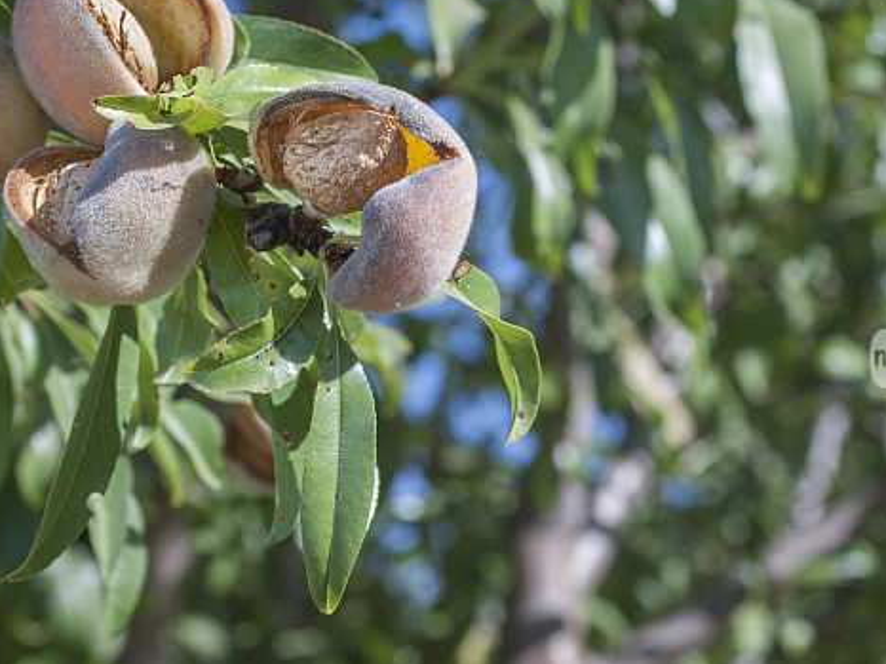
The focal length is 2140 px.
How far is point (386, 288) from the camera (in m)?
0.35
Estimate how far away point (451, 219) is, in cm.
35.5
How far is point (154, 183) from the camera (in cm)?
35.4
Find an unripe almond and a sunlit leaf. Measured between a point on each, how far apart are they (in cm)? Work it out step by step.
Unripe almond: pixel (375, 181), depth: about 36.0 cm
Sunlit leaf: pixel (337, 472), depth: about 36.7 cm
Offset across the image: about 5.0 cm
Depth offset = 36.7 - 36.0 = 0.7 cm
Distance = sqrt(offset across the image^2 + depth offset^2) = sqrt(5.0^2 + 0.7^2) = 5.0 cm
